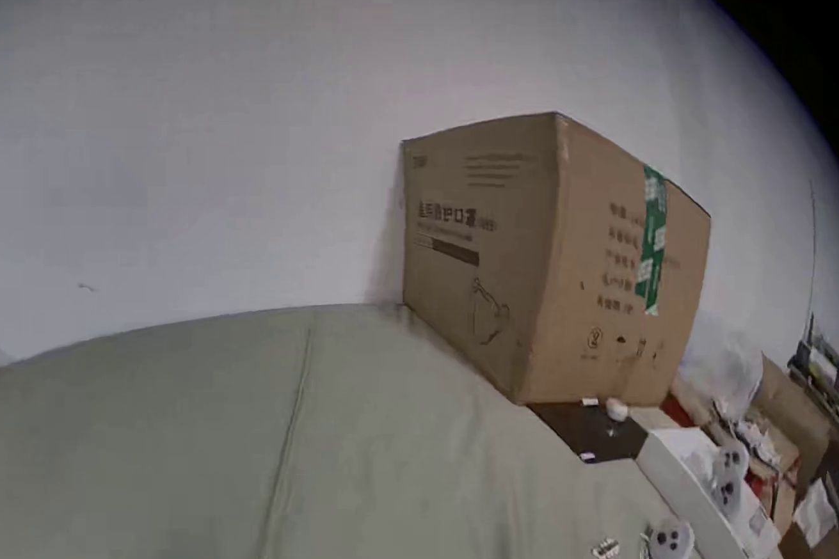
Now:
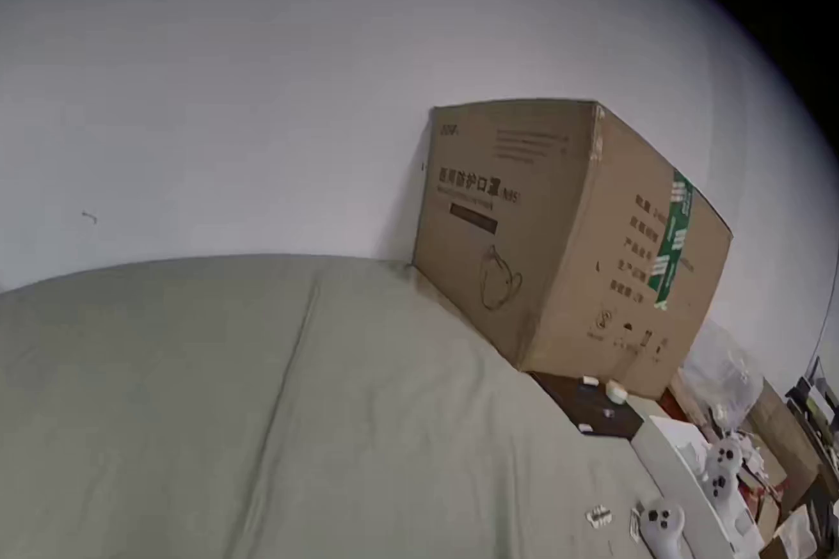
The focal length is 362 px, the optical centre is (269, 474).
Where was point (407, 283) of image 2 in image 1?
[399, 325]
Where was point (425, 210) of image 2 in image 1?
[409, 247]
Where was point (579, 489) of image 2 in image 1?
[583, 521]
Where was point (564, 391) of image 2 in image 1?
[564, 418]
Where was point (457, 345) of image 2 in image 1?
[453, 386]
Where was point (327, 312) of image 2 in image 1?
[322, 368]
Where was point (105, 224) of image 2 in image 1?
[103, 292]
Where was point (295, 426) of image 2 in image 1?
[296, 495]
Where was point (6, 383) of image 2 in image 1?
[18, 461]
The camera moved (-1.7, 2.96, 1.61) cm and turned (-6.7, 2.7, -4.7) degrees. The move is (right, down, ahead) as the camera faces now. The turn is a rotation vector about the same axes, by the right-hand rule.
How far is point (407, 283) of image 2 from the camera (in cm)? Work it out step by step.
In image 1: (399, 325)
Lens distortion: too large to triangulate
Depth ≈ 76.1 cm
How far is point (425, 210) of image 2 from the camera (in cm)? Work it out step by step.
In image 1: (409, 247)
Lens distortion: too large to triangulate
Depth ≈ 77.0 cm
